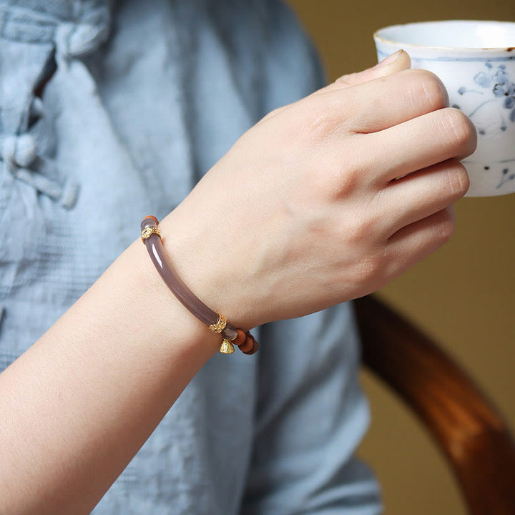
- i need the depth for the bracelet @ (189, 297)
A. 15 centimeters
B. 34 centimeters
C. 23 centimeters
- B
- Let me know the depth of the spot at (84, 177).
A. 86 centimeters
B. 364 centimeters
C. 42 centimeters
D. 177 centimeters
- C
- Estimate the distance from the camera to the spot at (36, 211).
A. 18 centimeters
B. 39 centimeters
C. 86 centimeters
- B
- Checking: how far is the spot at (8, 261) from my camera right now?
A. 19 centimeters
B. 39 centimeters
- B
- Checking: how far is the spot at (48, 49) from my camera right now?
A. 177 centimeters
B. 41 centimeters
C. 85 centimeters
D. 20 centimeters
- B
